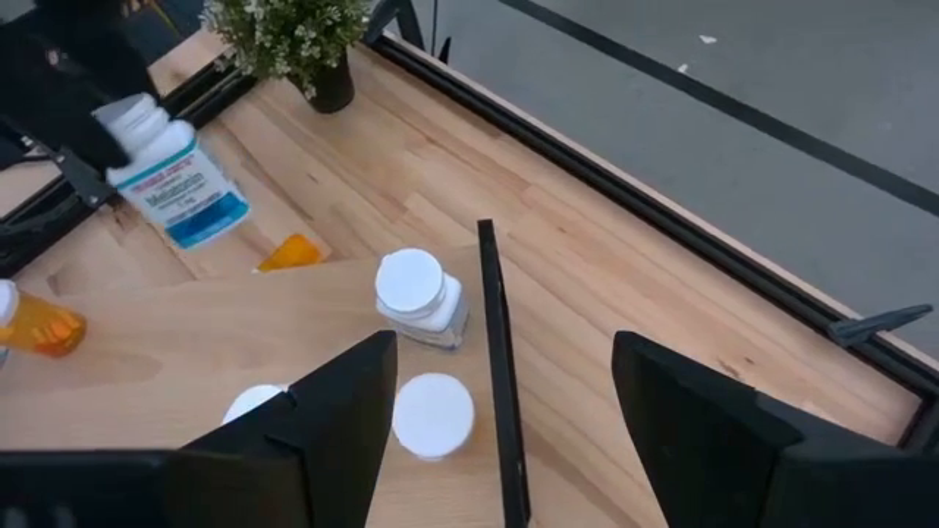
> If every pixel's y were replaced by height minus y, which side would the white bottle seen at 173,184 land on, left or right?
left
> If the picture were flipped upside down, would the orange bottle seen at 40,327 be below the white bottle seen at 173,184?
no
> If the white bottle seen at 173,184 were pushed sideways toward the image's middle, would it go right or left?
right
